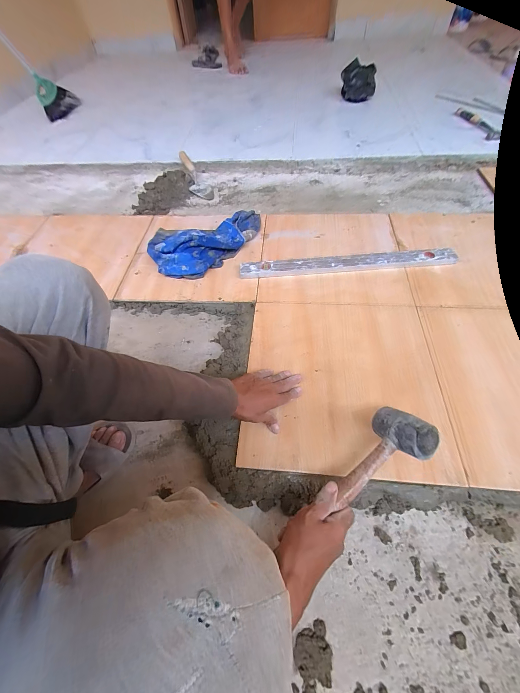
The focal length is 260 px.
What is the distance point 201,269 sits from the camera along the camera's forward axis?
741 millimetres

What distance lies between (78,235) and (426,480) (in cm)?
118.2

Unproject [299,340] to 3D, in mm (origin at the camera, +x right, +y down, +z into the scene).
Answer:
(93, -13, 614)

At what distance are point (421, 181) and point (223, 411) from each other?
3.861 feet

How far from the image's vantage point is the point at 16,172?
50.18 inches

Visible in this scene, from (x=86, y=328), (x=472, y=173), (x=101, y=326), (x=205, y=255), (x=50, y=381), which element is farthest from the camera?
(x=472, y=173)

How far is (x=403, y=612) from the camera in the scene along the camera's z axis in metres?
0.392

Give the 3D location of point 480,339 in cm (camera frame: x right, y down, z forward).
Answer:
(49.9, -1.7, 59.7)

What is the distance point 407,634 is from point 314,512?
0.237 m

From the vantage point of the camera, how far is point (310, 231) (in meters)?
0.819

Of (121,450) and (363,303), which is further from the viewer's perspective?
(363,303)

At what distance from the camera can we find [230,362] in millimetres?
603

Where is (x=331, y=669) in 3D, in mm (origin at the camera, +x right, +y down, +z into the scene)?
(97, 438, 357)

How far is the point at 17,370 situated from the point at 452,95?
1990 mm

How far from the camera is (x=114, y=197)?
1108 millimetres

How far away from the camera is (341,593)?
1.336ft

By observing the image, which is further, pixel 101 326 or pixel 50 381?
pixel 101 326

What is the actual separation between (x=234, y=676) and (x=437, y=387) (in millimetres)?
581

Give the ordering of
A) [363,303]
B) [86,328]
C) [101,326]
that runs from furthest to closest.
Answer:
[363,303], [101,326], [86,328]

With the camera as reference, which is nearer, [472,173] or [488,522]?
[488,522]

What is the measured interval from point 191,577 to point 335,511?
1.017 feet

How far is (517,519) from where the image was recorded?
1.452 feet

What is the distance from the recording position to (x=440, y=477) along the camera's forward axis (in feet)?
1.487
